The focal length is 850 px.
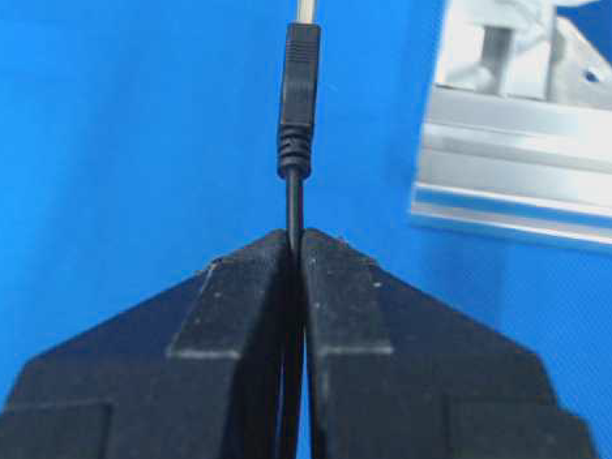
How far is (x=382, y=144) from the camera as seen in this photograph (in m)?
0.252

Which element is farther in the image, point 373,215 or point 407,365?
point 373,215

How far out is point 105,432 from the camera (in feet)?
0.226

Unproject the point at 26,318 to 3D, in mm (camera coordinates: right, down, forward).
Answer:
(-79, 25, 239)

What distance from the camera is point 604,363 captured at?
0.225 m

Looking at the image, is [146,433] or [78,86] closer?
[146,433]

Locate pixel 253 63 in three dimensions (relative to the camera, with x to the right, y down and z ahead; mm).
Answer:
(-16, -52, 265)

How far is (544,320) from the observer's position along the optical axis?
0.755 ft

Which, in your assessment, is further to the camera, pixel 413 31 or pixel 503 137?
pixel 413 31

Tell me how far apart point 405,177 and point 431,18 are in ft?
0.184

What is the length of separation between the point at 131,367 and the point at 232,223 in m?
0.168

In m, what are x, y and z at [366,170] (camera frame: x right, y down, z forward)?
(0.018, -0.017, 0.249)

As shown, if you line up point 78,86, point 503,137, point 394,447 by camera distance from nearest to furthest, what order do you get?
point 394,447 < point 503,137 < point 78,86

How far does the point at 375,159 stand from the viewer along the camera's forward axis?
251 millimetres

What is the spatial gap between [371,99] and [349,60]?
0.61 inches

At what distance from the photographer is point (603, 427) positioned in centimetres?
21.9

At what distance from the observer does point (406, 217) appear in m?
0.242

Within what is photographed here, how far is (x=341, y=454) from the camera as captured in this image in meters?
0.069

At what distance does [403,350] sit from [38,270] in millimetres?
182

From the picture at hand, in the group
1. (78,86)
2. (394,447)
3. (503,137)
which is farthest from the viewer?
(78,86)

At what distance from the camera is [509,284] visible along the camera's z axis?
234 mm

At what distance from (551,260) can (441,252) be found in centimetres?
3.0

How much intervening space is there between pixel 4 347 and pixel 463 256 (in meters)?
0.131
